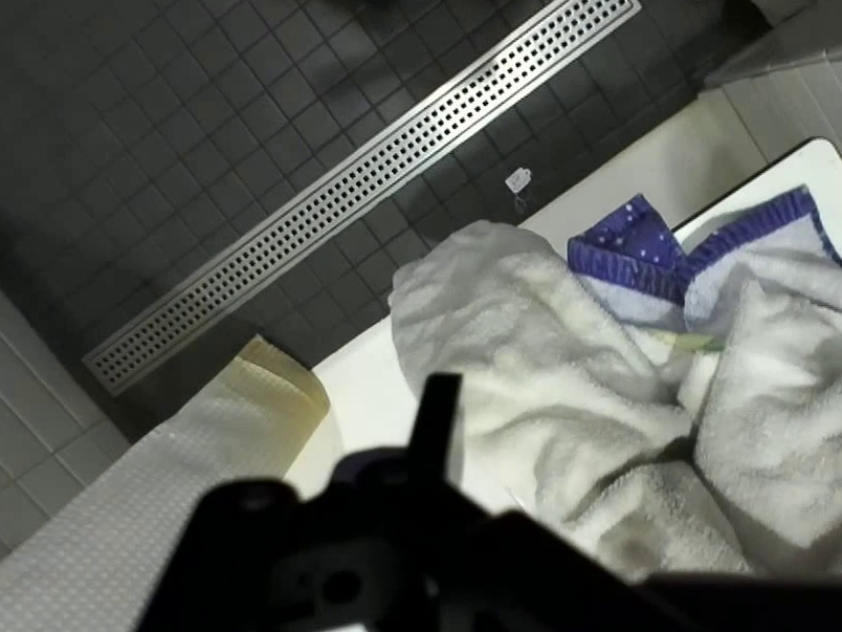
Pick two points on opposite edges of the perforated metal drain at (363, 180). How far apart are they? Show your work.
Real size ≈ 6.9 cm
Edges: (346, 158), (377, 199)
Size in the image = √((377 − 346)² + (199 − 158)²) = 51 px
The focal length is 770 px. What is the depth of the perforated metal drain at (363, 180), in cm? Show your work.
Distance = focal length × real size ÷ size in the image = 770 × 6.9 ÷ 51 = 104.2 cm
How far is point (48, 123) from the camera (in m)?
1.038
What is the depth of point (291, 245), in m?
1.100
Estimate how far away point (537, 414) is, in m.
0.513
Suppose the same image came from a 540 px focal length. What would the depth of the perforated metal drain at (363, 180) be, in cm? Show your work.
Distance = focal length × real size ÷ size in the image = 540 × 6.9 ÷ 51 = 73.1 cm
